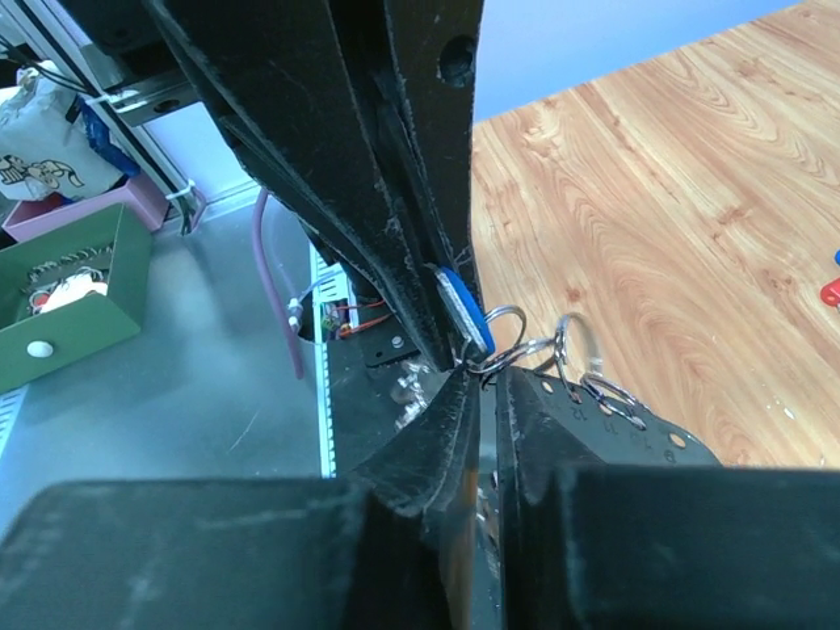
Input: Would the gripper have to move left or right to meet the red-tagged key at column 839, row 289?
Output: Right, that's it.
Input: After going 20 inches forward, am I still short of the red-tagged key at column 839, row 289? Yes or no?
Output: no
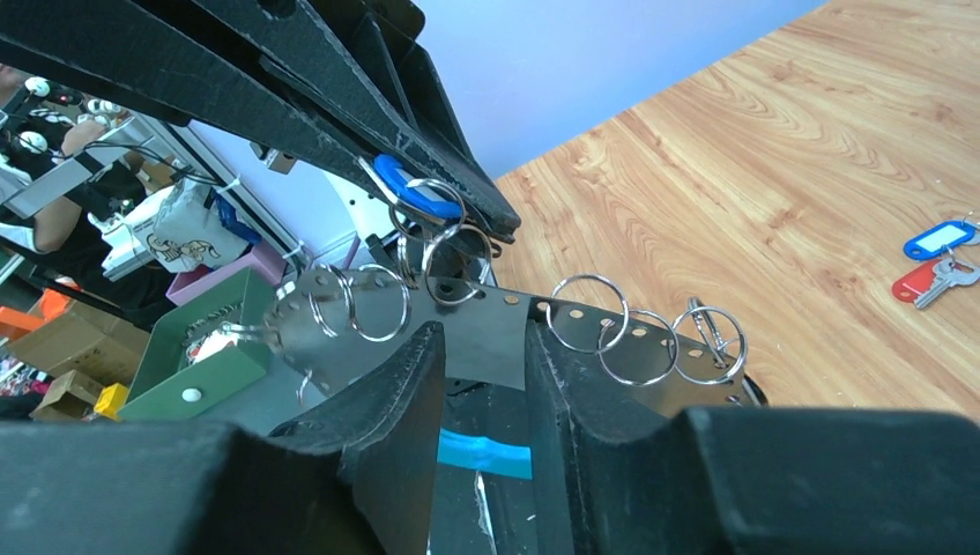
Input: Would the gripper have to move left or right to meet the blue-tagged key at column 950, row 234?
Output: Right, that's it.
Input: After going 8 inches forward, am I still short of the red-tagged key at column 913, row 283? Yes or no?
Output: no
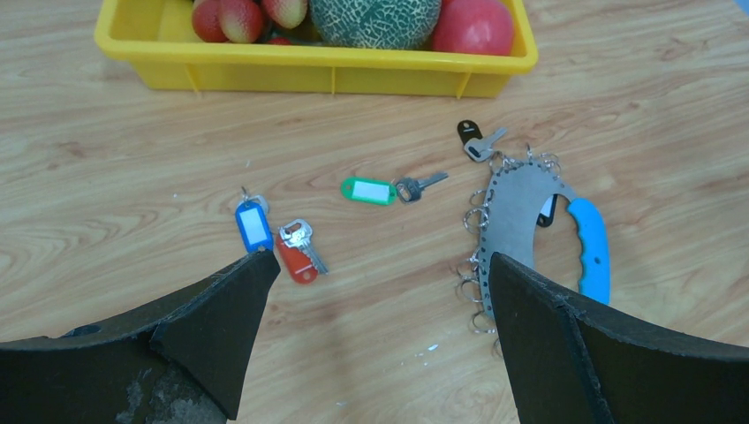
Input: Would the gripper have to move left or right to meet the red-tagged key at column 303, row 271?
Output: Left, that's it.
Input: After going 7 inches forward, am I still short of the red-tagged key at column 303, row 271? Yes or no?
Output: no
